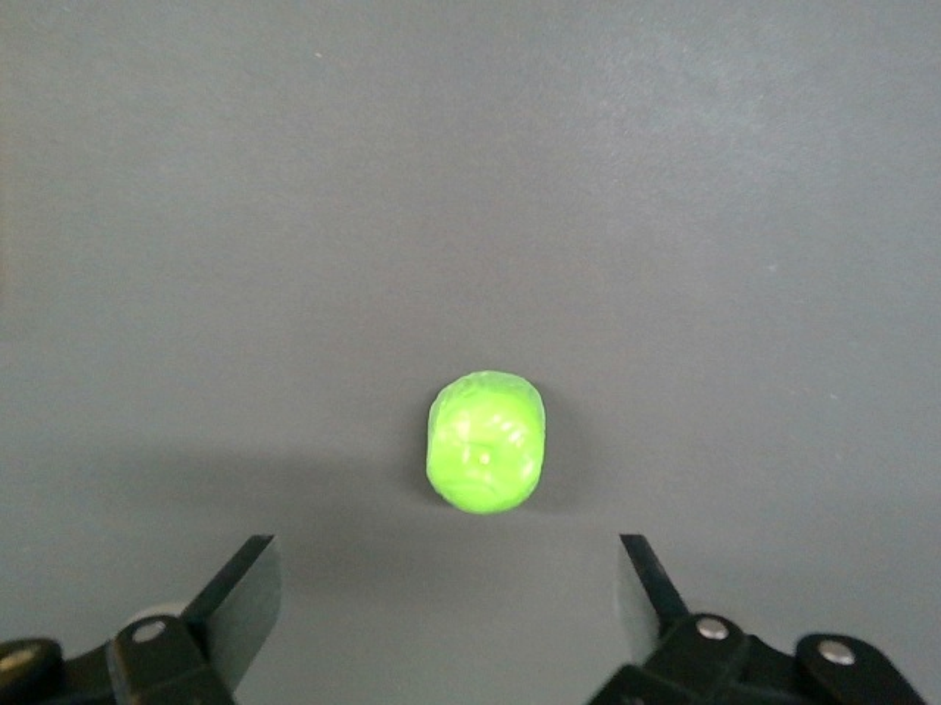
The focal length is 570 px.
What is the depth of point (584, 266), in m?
0.34
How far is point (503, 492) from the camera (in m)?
0.30
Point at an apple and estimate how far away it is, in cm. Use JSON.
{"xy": [487, 441], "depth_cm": 29.6}
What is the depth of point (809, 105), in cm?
32.3
